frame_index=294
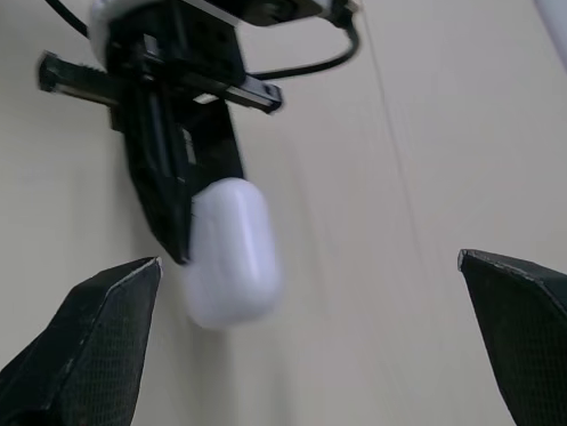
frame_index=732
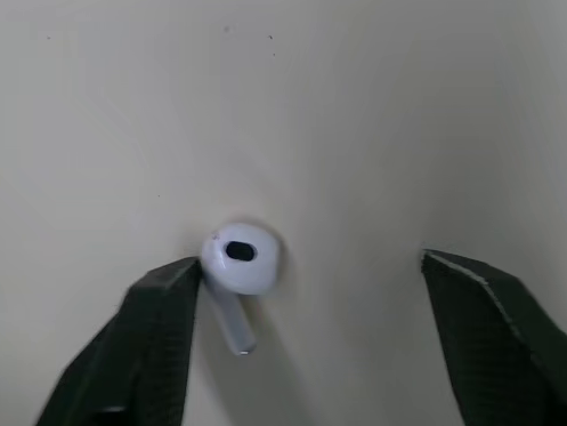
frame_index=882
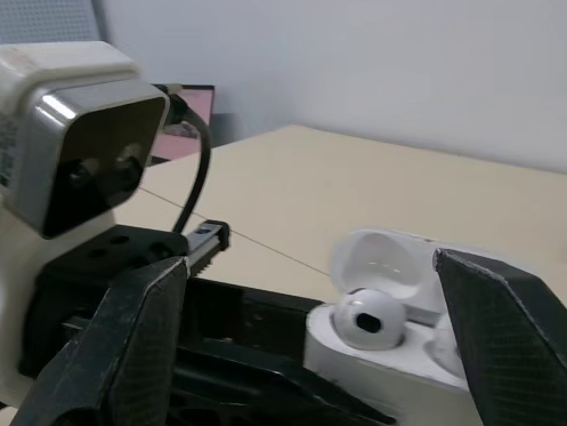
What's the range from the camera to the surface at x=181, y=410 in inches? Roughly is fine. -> 4
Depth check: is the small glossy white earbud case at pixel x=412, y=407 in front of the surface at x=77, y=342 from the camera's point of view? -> no
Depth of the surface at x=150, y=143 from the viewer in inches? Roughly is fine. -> 6
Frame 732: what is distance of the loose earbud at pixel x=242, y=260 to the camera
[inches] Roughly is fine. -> 4
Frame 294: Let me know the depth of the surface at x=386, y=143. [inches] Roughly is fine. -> 16
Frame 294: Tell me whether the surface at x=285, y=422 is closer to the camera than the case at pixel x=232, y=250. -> no
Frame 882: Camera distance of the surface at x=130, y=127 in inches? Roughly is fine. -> 5
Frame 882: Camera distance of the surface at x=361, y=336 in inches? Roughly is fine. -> 4
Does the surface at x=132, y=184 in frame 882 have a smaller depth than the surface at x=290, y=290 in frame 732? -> no
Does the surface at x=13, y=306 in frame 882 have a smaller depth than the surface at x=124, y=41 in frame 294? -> yes
